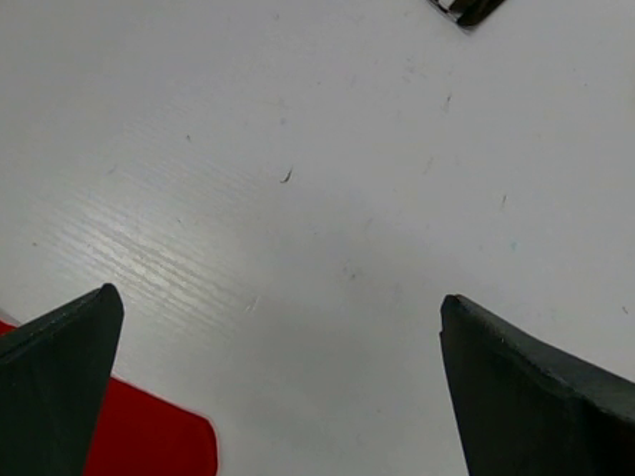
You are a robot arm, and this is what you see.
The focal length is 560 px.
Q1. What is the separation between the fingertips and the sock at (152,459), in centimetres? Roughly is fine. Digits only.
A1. 21

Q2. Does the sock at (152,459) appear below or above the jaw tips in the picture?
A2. below

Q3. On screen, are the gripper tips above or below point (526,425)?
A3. above

